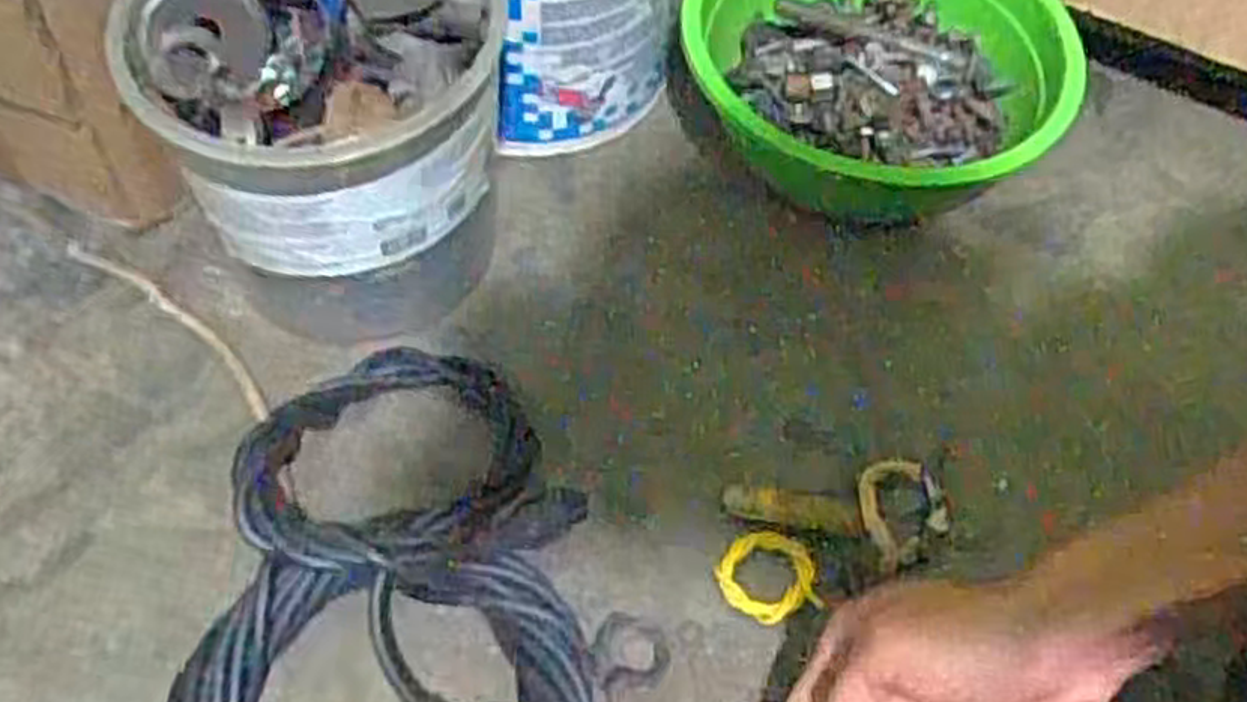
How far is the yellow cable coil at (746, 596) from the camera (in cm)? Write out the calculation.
Edge pixels: (714, 577), (818, 577)
Physical size ~ 4.9 cm
Size in the image = 818 - 714 = 104 px
Focal length ~ 1130 px
Depth = focal length * physical size / size in the image = 1130 * 4.9 / 104 = 53.2 cm
